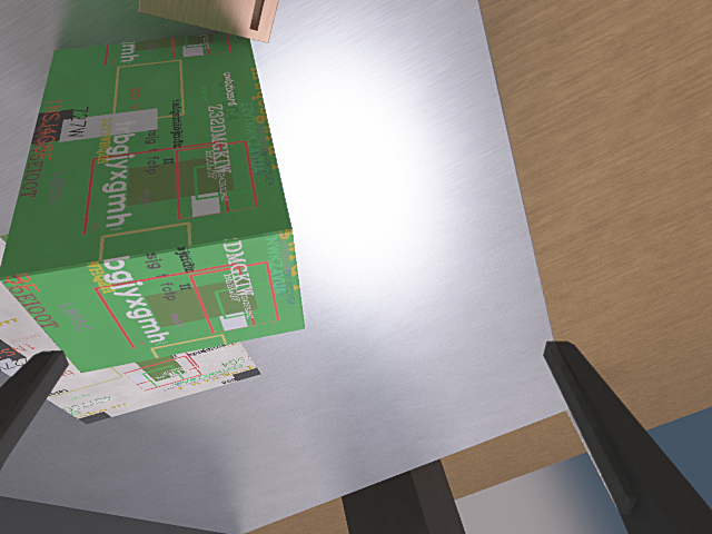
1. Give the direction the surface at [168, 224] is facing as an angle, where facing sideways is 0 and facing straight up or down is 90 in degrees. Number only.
0
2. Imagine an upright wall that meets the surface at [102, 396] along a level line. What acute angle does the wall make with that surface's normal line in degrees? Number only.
0
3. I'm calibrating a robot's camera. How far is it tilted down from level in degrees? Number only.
38
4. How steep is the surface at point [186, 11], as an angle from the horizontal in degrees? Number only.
0
